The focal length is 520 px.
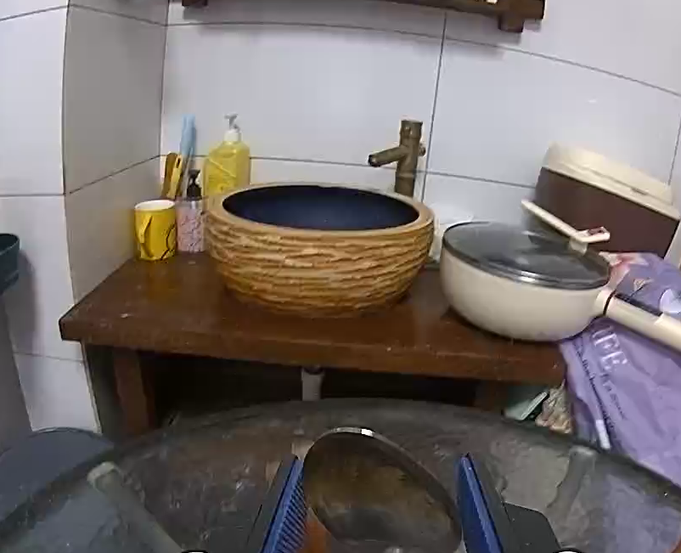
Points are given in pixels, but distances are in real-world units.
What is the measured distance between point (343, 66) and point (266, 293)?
54.8 centimetres

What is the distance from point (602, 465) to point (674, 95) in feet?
3.119

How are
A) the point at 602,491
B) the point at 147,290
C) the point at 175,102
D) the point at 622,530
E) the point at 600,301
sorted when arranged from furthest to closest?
1. the point at 175,102
2. the point at 147,290
3. the point at 600,301
4. the point at 602,491
5. the point at 622,530

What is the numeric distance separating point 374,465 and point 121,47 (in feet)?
3.134

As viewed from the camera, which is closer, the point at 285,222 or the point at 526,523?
the point at 526,523

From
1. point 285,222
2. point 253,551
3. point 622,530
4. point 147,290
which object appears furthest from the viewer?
point 285,222

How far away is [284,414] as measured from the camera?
57.0 centimetres

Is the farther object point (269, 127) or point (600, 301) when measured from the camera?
point (269, 127)

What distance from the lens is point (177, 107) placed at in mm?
1079

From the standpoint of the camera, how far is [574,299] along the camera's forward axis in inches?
27.65

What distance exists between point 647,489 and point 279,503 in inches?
20.91

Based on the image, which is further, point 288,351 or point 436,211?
point 436,211

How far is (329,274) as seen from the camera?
738 mm

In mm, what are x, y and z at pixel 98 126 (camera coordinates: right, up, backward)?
(-423, 268, -815)

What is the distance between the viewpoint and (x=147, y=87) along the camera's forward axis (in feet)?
3.241

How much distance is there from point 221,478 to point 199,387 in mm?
591

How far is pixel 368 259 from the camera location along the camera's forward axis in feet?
2.440

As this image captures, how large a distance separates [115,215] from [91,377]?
0.993ft

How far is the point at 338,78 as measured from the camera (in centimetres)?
104.7

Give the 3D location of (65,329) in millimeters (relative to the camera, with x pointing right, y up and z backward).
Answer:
(-441, -73, -749)

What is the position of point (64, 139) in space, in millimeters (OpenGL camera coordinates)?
(-433, 222, -716)

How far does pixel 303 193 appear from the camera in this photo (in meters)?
1.024

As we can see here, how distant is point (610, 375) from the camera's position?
0.714m
